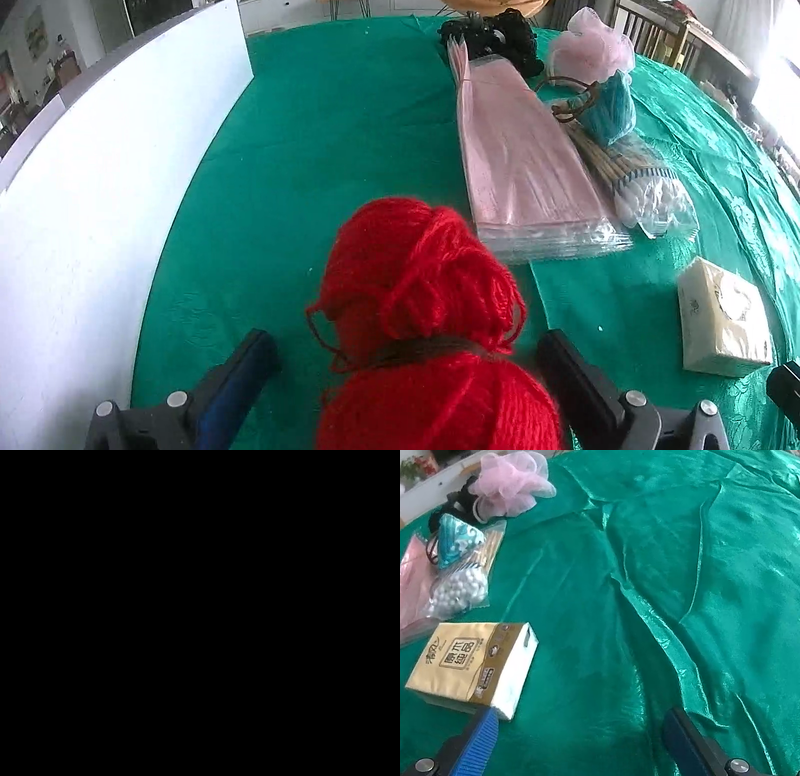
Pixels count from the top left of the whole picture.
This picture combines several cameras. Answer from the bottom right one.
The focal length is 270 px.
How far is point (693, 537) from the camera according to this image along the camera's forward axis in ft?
0.689

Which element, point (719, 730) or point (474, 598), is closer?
point (719, 730)

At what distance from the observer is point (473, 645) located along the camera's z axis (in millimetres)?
144

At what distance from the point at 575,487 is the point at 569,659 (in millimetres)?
270

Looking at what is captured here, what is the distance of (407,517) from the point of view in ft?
7.565

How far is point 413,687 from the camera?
13.0 cm

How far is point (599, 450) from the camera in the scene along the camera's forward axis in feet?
1.556

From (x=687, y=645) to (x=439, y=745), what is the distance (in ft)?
0.521

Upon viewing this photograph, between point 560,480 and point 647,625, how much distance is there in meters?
0.314

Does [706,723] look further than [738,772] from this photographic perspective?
Yes

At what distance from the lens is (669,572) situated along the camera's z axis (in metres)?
0.186

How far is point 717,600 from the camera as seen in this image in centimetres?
16.0

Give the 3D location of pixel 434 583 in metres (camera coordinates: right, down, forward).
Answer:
(-0.149, -0.030, 0.210)

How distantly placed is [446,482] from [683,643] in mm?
2996

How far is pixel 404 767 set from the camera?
0.118m

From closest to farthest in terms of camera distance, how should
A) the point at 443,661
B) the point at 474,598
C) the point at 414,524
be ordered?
the point at 443,661
the point at 474,598
the point at 414,524

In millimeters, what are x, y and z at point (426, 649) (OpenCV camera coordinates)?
(-114, 22, 149)
